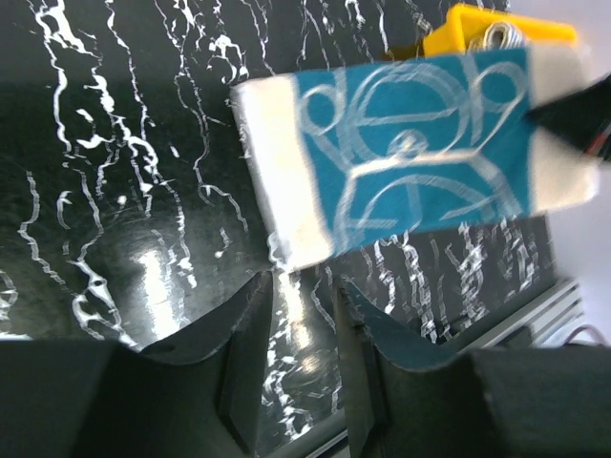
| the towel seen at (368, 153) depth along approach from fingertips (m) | 0.224 |
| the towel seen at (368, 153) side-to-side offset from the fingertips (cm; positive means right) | 6.2 |
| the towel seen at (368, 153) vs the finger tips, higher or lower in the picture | higher |
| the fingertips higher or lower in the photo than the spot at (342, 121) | lower |
